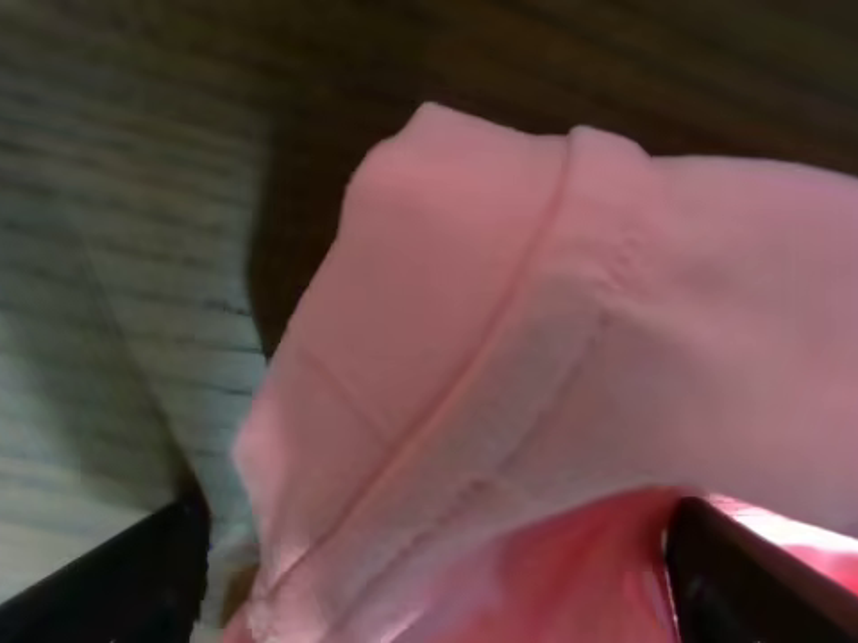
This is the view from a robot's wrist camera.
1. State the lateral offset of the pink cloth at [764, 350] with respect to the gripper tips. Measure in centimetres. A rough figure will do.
right by 4
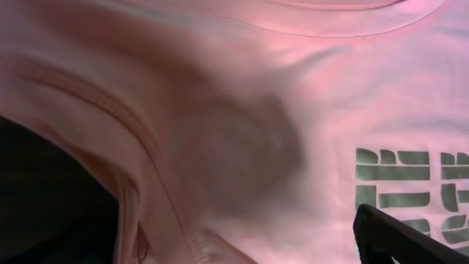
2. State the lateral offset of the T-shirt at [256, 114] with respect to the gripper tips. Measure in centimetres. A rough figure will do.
right by 1
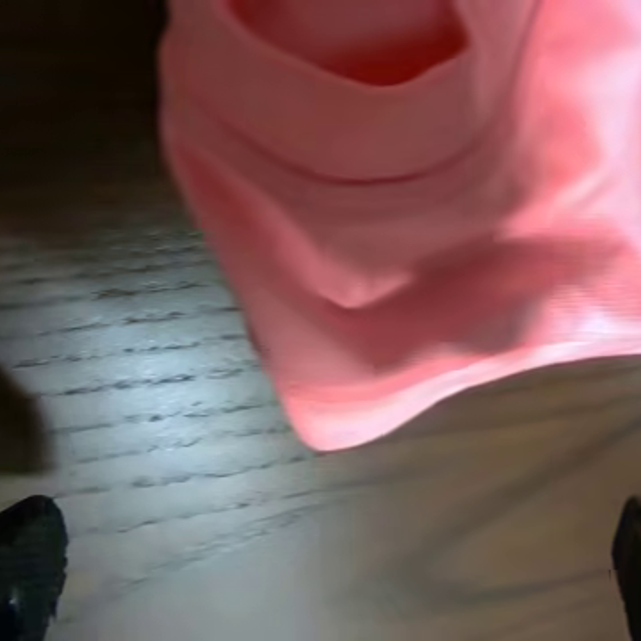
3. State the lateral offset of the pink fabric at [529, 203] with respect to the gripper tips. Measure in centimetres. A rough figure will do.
right by 4
